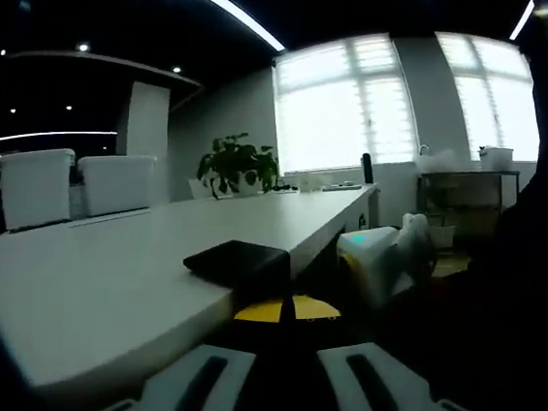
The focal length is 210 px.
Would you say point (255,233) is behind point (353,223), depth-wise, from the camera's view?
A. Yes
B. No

B. No

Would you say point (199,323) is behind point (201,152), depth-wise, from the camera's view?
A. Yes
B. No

B. No

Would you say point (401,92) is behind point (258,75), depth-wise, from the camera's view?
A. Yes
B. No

B. No

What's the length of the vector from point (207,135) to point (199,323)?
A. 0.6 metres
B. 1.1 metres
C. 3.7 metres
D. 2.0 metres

C. 3.7 metres

